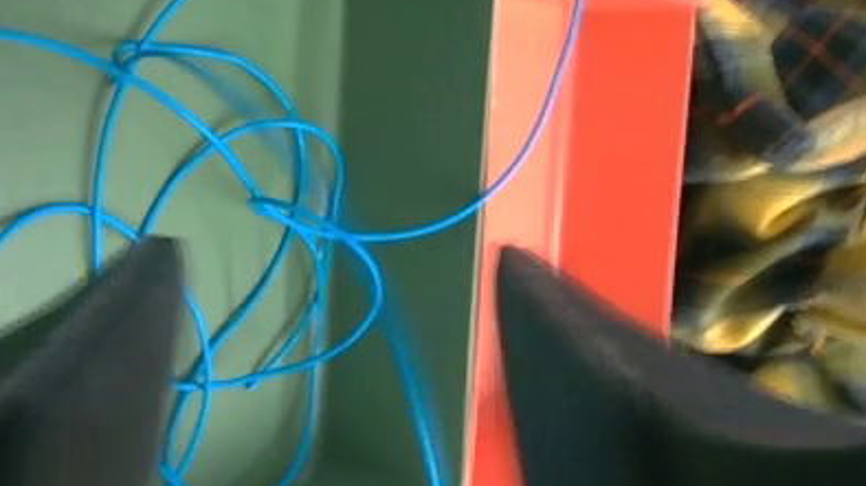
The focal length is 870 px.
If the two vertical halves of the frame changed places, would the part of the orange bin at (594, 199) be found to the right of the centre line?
No
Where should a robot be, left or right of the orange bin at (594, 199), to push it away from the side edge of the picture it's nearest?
Right
